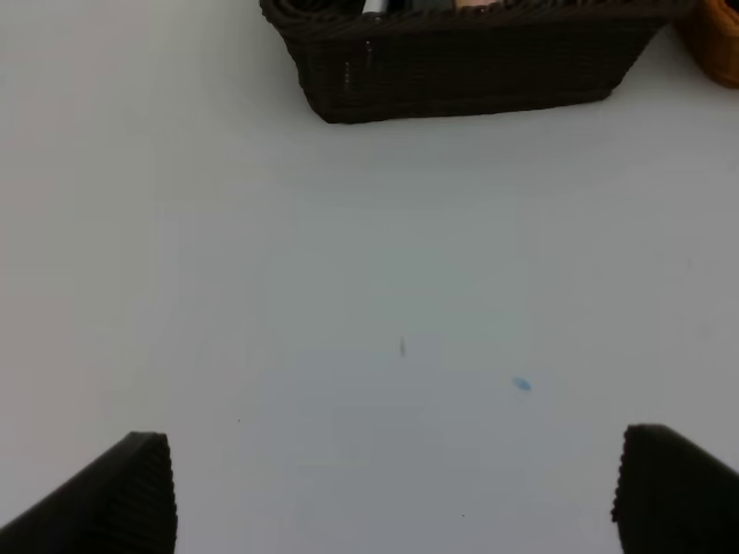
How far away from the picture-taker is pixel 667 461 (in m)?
0.10

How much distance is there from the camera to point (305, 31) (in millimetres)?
450

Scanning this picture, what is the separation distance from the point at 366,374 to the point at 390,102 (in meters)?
0.21

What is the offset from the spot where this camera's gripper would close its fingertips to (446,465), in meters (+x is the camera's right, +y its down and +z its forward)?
(0.034, 0.069, 0.254)

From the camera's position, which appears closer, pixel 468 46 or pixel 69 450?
pixel 69 450

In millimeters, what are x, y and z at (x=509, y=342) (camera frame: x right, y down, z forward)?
(81, 37, 425)

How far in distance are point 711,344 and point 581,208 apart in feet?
0.41

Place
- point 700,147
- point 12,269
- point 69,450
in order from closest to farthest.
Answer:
point 69,450 → point 12,269 → point 700,147

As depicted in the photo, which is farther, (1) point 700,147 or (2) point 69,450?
(1) point 700,147

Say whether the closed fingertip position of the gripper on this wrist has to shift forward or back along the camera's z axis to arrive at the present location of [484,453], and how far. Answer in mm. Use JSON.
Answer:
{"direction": "forward", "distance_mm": 259}

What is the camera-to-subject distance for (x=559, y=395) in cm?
40.5

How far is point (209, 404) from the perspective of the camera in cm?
39.4

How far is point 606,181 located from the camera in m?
0.51

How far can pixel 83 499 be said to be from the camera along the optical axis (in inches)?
3.75

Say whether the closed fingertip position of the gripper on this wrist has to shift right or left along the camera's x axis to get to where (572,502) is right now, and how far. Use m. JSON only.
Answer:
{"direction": "right", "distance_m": 0.099}

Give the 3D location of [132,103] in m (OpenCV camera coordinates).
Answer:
(-0.186, -0.136, 0.539)

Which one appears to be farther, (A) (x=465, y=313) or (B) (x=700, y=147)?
(B) (x=700, y=147)

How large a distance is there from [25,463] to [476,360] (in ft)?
0.83

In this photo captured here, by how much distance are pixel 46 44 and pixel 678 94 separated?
1.682 feet

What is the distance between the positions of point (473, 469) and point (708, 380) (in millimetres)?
154

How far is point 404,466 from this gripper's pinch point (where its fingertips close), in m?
0.26

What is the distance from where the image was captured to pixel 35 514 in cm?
9.2

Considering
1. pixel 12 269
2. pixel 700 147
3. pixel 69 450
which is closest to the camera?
pixel 69 450

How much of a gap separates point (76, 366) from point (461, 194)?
272 millimetres

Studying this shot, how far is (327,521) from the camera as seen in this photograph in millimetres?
359

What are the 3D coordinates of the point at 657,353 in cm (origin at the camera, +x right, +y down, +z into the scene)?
(16.9, 4.4, 42.4)

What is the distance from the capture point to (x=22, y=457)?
373 mm
